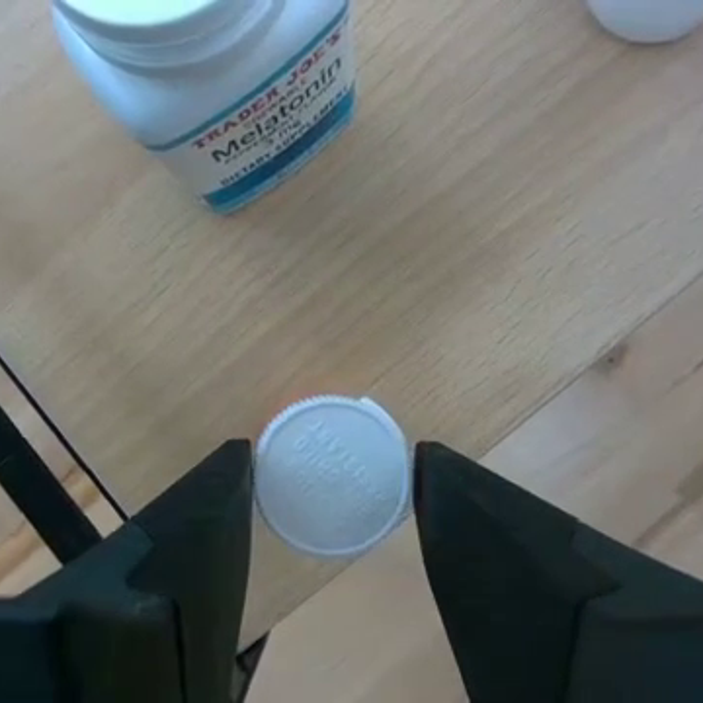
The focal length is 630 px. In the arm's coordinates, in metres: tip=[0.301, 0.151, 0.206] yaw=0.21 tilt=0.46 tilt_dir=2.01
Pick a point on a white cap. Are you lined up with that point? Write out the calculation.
White cap: at (329, 475)
Where the gripper would land: (335, 467)
Error right in the picture ~ -0.001 m
Error up in the picture ~ -0.001 m
Picture right, in the arm's axes = (cos(yaw), sin(yaw)) = (cos(0.21), sin(0.21)) = (0.978, 0.208)
Picture up, in the arm's axes = (-sin(yaw), cos(yaw)) = (-0.208, 0.978)
Move = error right * picture right + error up * picture up = -0.001 * (0.978, 0.208) + (-0.001) * (-0.208, 0.978) = (-0.001, -0.001) m
New position = tip + move = (0.301, 0.151) + (-0.001, -0.001) = (0.300, 0.150) m
Length of the move = sqrt((-0.001)**2 + (-0.001)**2) = 0.001 m
Lined up (within 0.02 m)? 0.001 < 0.02, so yes
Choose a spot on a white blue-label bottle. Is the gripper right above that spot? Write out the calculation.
White blue-label bottle: at (204, 88)
Where the gripper would land: (335, 467)
Error right in the picture ~ -0.021 m
Error up in the picture ~ 0.065 m
Picture right, in the arm's axes = (cos(yaw), sin(yaw)) = (cos(0.21), sin(0.21)) = (0.978, 0.208)
Picture up, in the arm's axes = (-sin(yaw), cos(yaw)) = (-0.208, 0.978)
Move = error right * picture right + error up * picture up = -0.021 * (0.978, 0.208) + 0.065 * (-0.208, 0.978) = (-0.034, 0.059) m
New position = tip + move = (0.301, 0.151) + (-0.034, 0.059) = (0.267, 0.210) m
Length of the move = sqrt((-0.034)**2 + 0.059**2) = 0.068 m
Lined up (within 0.02 m)? 0.068 >= 0.02, so no
